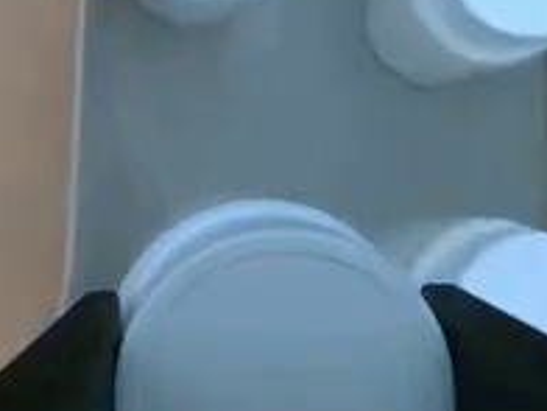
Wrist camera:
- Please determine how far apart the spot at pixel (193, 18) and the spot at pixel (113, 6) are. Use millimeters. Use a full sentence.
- The real-world distance between the spot at pixel (193, 18) and the spot at pixel (113, 6) is approximately 26 mm.
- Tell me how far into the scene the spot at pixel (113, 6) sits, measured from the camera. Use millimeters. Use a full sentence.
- Relative to the camera, the spot at pixel (113, 6) sits at a depth of 239 mm.
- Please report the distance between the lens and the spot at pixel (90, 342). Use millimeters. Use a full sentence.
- The camera is separated from the spot at pixel (90, 342) by 89 mm.
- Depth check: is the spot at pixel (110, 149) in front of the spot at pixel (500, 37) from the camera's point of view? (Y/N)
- N
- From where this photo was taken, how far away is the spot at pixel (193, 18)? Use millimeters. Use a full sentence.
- The spot at pixel (193, 18) is at a depth of 229 mm.
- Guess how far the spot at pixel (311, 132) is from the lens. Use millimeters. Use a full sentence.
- From the viewpoint of this photo, the spot at pixel (311, 132) is 250 mm away.
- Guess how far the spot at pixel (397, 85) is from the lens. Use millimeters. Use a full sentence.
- Relative to the camera, the spot at pixel (397, 85) sits at a depth of 254 mm.
